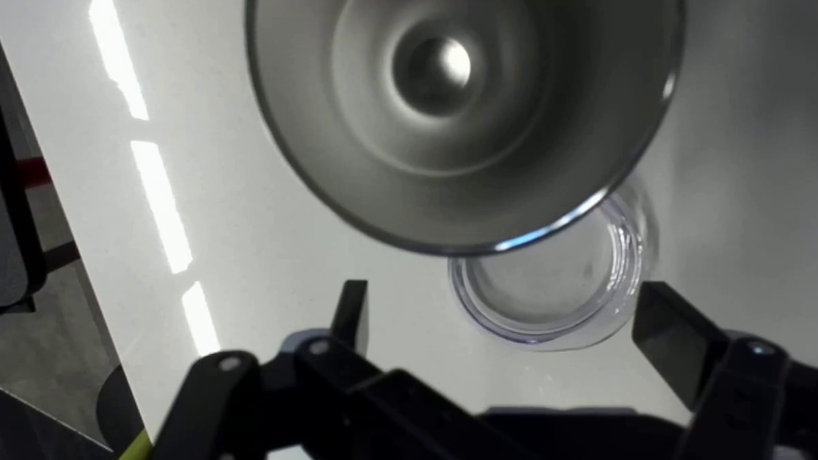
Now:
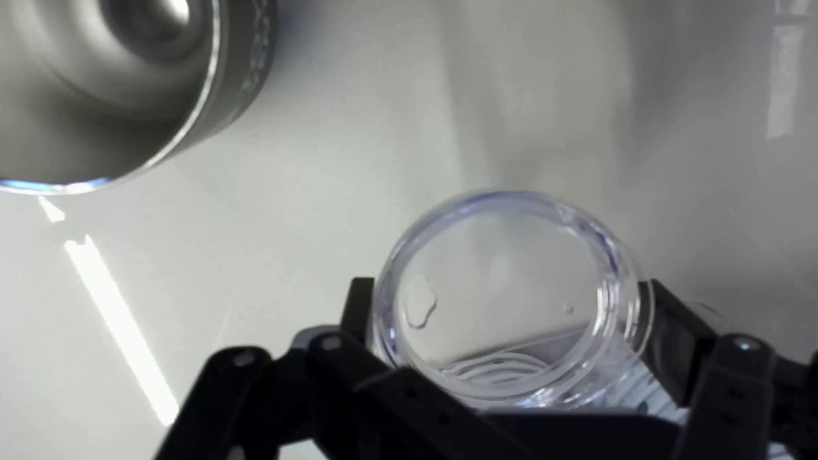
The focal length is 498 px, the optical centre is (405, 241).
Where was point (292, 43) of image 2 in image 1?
hidden
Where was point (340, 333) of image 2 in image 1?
on the gripper
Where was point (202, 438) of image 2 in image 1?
on the gripper
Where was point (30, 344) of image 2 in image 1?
hidden
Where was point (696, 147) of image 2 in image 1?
out of view
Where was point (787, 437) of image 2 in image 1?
on the gripper
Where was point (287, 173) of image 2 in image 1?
hidden
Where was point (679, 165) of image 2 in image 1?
out of view
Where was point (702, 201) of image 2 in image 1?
out of view
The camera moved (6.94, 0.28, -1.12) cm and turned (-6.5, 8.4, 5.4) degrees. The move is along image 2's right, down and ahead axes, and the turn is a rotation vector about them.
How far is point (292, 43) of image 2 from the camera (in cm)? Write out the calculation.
Same point in image 1: hidden, so can't triangulate
Depth ≈ 20.7 cm
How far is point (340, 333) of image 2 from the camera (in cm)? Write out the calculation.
Same point in image 1: it moves with the camera, so can't triangulate
Depth ≈ 11.9 cm
